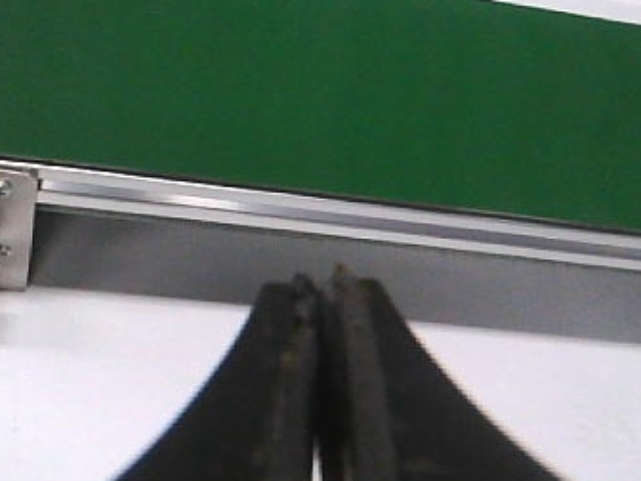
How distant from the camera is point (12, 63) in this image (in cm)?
36.0

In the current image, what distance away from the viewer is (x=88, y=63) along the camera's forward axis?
1.212ft

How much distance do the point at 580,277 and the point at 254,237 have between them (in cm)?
15.9

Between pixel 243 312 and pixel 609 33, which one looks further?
pixel 609 33

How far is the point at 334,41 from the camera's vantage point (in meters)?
0.417

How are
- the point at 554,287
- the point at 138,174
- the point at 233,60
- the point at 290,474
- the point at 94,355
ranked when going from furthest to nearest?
the point at 554,287 → the point at 233,60 → the point at 94,355 → the point at 138,174 → the point at 290,474

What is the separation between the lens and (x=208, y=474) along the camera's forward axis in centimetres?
7.4

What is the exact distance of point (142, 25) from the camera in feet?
1.289

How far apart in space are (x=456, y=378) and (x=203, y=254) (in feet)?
0.394

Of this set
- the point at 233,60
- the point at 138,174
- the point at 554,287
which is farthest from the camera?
the point at 554,287

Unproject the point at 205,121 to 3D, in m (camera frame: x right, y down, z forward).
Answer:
(-0.045, -0.046, 0.363)

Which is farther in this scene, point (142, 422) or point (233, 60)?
point (233, 60)

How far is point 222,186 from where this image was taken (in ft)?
1.132

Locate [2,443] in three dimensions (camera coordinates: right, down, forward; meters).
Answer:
(-0.111, 0.070, 0.338)

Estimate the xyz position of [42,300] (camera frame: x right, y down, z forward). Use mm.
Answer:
(-110, 23, 378)

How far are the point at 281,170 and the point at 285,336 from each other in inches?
10.12

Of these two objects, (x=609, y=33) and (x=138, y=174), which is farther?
(x=609, y=33)

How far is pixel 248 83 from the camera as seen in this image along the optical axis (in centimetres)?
38.4

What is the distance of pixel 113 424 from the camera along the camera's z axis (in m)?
0.352

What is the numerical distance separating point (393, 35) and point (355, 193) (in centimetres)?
10.8

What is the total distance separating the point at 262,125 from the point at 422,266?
11.4 cm

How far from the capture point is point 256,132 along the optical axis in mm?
366

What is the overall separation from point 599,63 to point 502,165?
0.105 m
